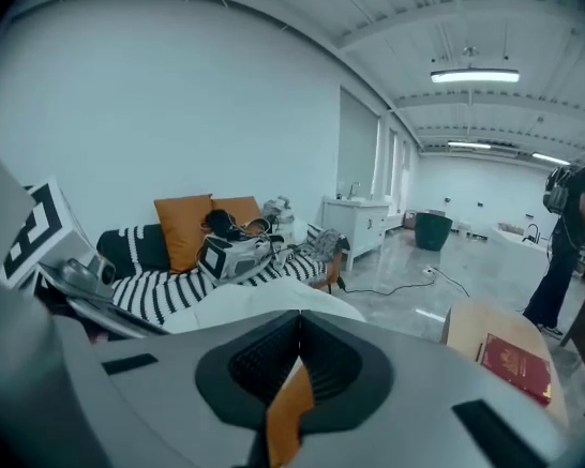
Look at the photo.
Question: If I drew a straight line from pixel (384, 167) to pixel (426, 207), how long would it be in m?
Answer: distance from pixel (384, 167) to pixel (426, 207) is roughly 2.74 m

Question: Locate a striped sofa with one point. (Use 'None' if it's out of view.)
Answer: (164, 287)

Question: Please determine whether pixel (376, 296) is closer to the camera than pixel (364, 126).
Answer: yes

